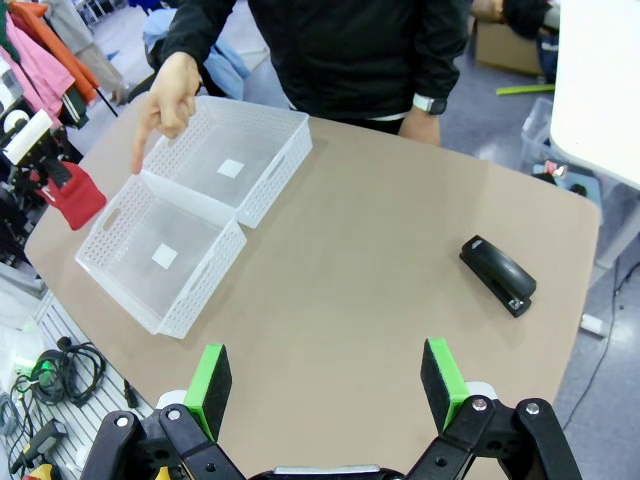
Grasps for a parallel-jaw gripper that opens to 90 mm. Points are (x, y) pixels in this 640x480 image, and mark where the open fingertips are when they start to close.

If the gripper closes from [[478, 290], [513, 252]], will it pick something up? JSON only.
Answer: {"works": true}

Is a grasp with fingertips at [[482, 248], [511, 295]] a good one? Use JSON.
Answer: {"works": false, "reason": "too_narrow"}

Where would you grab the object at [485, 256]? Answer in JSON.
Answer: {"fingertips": [[479, 286], [517, 259]]}

